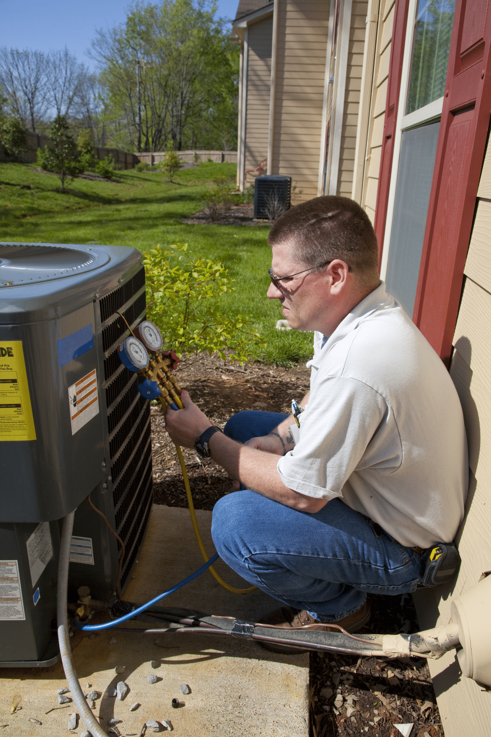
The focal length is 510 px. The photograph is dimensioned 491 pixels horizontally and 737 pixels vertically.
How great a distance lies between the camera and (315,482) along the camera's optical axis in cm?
130

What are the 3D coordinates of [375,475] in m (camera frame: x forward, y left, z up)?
(1.36, -0.35, -0.28)

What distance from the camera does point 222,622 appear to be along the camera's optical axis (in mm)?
1550

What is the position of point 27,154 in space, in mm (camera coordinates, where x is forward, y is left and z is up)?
(19078, 8114, 7957)

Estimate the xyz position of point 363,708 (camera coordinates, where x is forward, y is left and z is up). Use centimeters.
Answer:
(150, -34, -99)

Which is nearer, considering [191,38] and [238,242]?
[238,242]

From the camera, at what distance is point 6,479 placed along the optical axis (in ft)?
4.10

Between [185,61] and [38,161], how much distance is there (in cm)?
2527

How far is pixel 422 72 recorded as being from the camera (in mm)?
2449

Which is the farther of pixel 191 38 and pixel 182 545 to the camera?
pixel 191 38

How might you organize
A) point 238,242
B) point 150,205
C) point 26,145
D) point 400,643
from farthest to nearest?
point 26,145 > point 150,205 > point 238,242 > point 400,643

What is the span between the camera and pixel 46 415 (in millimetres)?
1220

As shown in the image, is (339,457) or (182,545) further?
(182,545)

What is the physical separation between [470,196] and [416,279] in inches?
33.4

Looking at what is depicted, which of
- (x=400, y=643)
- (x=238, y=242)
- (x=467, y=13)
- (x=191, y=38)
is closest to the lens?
(x=400, y=643)

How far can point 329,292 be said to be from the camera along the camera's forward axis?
1442 millimetres

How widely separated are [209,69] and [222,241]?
36464 millimetres

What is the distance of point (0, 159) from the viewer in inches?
723

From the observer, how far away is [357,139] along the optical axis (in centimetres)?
509

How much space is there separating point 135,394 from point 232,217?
9877 mm

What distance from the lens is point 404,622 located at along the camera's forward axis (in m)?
1.79

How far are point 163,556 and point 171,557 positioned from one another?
29 millimetres

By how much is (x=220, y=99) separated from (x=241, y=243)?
122ft
